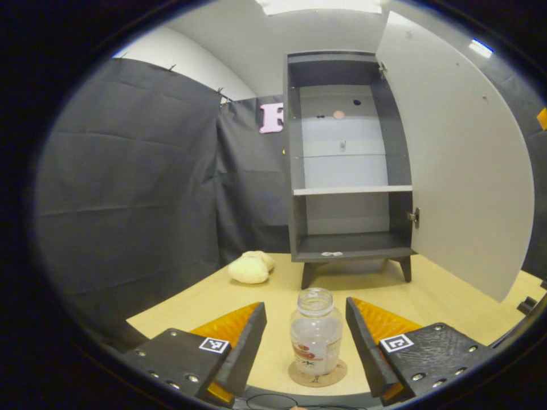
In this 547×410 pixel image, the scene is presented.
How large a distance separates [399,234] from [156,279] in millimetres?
1186

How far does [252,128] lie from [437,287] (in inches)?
63.22

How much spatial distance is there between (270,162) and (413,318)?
127.9 centimetres

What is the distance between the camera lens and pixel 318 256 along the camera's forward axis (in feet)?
1.650

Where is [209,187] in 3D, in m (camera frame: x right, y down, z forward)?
(-0.472, -0.143, 1.274)

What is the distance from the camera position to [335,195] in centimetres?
74.3

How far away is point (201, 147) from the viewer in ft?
4.077

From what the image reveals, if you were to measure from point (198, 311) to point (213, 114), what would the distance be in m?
1.608

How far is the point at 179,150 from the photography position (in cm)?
105.6

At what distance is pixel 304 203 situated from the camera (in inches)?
27.30

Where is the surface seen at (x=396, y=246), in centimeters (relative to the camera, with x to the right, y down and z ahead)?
(38.4, 15.2, 46.4)

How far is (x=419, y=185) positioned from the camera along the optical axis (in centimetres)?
35.9

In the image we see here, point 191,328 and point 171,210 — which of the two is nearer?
point 191,328

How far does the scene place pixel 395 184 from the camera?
58.4 centimetres

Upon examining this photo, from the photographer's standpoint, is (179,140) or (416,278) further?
(179,140)

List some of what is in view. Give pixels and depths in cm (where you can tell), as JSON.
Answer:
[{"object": "white back panel", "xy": [349, 165], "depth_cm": 73.3}, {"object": "red-printed label", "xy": [316, 336]}, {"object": "round cork coaster", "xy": [317, 380]}]

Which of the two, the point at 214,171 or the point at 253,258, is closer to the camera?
the point at 253,258

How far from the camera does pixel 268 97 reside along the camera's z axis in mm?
1435
